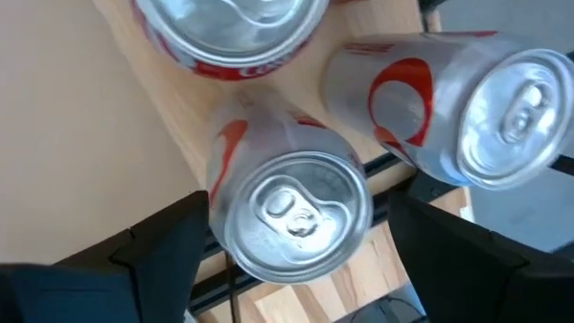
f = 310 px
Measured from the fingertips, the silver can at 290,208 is 0.5 centimetres away.
